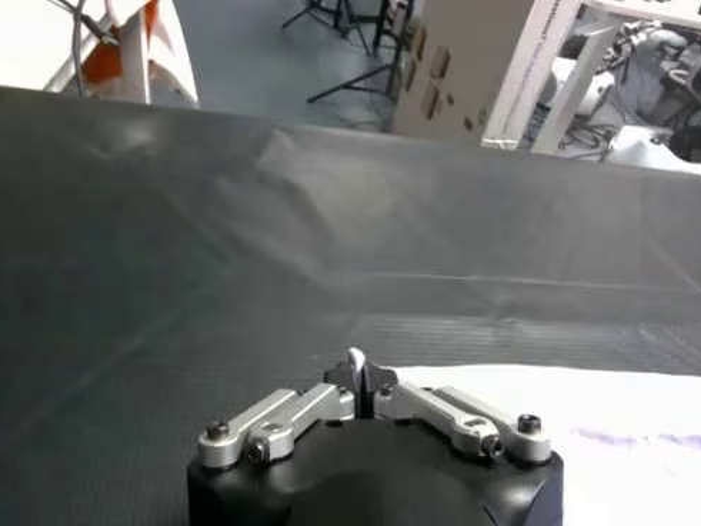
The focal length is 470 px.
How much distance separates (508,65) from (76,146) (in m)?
1.035

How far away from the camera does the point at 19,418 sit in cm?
18.3

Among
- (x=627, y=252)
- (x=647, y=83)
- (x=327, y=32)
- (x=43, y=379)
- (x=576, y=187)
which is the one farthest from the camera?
(x=647, y=83)

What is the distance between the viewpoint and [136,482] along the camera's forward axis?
0.574 ft

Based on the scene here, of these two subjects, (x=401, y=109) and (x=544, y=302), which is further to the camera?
(x=401, y=109)

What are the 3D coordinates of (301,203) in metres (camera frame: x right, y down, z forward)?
(-0.033, -0.040, 0.315)

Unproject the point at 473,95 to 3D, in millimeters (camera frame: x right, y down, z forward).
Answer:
(330, -450, 1266)

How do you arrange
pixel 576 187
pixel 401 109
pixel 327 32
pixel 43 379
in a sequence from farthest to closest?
pixel 327 32 > pixel 401 109 > pixel 576 187 > pixel 43 379

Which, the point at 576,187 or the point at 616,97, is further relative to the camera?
the point at 616,97

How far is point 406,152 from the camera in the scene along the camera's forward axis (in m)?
0.389

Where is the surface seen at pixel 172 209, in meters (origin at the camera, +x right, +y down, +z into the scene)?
(-0.110, -0.033, 0.287)

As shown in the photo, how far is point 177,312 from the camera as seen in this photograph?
234mm

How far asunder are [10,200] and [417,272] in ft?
0.796

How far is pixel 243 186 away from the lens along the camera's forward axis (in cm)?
31.7

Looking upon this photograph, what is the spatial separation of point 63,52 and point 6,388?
0.382m

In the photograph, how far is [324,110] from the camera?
86.09 inches

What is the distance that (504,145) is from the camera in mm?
1243

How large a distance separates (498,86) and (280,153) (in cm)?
95.1

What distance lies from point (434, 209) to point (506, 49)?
3.089 feet

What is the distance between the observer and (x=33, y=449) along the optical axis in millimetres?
176

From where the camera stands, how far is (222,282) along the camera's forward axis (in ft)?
0.832

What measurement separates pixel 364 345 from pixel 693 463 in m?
0.168

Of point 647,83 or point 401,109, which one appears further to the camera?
point 647,83
